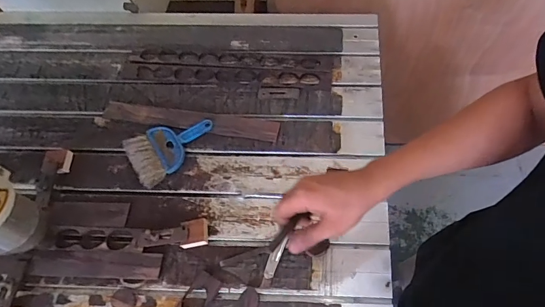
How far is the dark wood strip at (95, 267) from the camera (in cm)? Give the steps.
Edge pixels: (30, 263), (161, 266)
True size across the line of sight ~ 24.8 cm
Size in the image = sqrt((161 - 30)**2 + (266 - 263)**2) = 131 px
Focal length ~ 370 px
Depth = focal length * true size / size in the image = 370 * 24.8 / 131 = 70.0 cm
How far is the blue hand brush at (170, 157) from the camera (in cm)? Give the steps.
Edge pixels: (130, 163), (213, 124)
True size across the line of sight ~ 20.5 cm
Size in the image = sqrt((213 - 130)**2 + (163 - 124)**2) = 92 px
Depth = focal length * true size / size in the image = 370 * 20.5 / 92 = 82.4 cm
